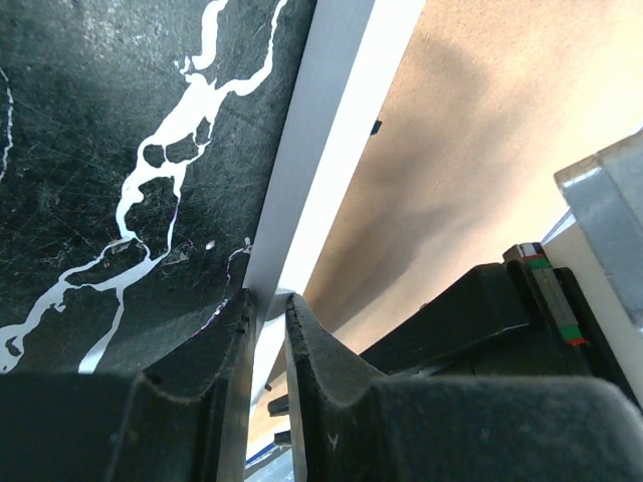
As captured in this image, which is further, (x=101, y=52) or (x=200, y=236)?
(x=200, y=236)

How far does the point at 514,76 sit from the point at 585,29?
43mm

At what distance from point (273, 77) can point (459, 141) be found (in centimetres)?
9.5

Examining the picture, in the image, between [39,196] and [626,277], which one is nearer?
[39,196]

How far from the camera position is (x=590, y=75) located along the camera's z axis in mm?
220

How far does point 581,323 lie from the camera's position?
0.14m

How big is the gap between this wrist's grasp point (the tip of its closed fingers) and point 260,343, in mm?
22

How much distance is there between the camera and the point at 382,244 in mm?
191

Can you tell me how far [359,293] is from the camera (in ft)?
0.71

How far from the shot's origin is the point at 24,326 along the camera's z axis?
0.304ft

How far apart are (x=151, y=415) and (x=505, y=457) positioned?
0.03m

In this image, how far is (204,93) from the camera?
0.281 feet

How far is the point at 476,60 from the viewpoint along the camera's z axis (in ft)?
0.45

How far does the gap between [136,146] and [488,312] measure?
0.12m

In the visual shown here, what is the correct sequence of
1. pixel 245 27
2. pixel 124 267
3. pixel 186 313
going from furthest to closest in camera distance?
pixel 186 313, pixel 124 267, pixel 245 27

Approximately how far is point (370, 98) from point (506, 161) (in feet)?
0.48

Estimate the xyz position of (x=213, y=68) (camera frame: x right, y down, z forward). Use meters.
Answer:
(-0.021, -0.034, 0.083)

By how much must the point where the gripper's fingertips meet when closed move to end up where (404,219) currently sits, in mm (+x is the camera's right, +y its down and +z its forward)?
(53, -28, 40)

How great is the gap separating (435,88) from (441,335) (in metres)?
0.09

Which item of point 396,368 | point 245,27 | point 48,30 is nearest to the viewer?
point 48,30

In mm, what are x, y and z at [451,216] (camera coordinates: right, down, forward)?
(65, -12, 228)

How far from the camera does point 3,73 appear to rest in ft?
0.19

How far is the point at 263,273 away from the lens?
0.14 meters

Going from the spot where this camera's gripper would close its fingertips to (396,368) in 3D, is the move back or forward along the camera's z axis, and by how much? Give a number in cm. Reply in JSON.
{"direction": "forward", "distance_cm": 2.5}

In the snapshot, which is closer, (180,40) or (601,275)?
(180,40)

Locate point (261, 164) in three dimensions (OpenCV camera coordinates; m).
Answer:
(-0.016, -0.020, 0.113)

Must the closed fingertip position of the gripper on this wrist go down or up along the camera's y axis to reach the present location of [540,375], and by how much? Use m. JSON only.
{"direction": "down", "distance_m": 0.023}
